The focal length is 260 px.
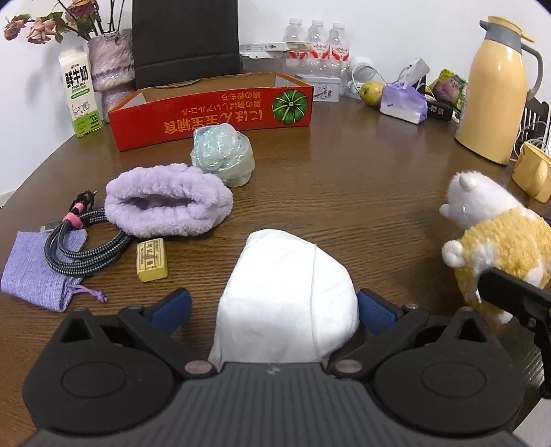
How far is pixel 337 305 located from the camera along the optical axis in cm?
13.6

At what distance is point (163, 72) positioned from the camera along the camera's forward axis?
48.3 cm

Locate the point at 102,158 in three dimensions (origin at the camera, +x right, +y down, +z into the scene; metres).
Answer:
(-0.284, -0.117, 0.345)

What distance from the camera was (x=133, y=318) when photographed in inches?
3.20

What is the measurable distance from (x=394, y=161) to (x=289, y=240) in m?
0.24

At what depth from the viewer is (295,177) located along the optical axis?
0.914ft

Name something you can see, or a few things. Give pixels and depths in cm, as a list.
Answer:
- white folded cloth [286, 296]: 14.3 cm

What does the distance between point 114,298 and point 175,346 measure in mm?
120

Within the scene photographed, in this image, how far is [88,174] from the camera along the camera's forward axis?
1.006ft

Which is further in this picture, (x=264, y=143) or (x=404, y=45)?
(x=404, y=45)

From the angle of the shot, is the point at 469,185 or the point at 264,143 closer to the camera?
the point at 469,185

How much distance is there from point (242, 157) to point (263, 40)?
56.7cm

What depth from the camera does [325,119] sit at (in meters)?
0.46

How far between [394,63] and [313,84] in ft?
1.20

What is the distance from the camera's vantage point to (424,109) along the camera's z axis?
0.48 m

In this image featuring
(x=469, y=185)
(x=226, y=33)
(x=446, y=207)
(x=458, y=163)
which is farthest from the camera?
(x=226, y=33)

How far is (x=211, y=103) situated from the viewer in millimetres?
348

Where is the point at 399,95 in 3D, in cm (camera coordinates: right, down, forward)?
(28.6, -30.6, 47.9)
